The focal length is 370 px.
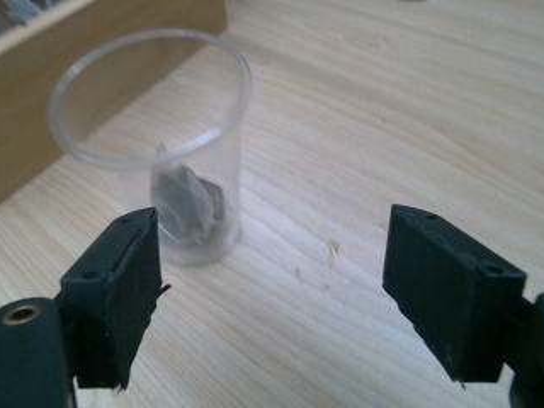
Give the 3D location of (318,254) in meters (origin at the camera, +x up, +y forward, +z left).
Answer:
(-0.026, 0.193, -0.024)

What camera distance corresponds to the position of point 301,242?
19.7cm

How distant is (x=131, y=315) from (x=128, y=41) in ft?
0.37

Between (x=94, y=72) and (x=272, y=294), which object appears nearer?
(x=94, y=72)

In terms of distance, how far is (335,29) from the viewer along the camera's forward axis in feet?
1.01

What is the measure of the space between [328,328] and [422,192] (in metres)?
0.10

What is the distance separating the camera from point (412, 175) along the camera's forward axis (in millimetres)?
221

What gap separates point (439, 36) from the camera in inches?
11.79

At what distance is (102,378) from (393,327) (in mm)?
139

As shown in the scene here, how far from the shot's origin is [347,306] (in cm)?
17.8

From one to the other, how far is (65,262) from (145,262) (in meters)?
0.13

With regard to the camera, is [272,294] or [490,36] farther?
[490,36]

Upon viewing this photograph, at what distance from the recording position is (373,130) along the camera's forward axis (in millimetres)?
243

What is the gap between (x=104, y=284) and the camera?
0.206 feet

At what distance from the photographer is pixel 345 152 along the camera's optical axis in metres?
0.23

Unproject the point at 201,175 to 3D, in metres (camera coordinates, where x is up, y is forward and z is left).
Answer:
(0.010, 0.130, 0.025)
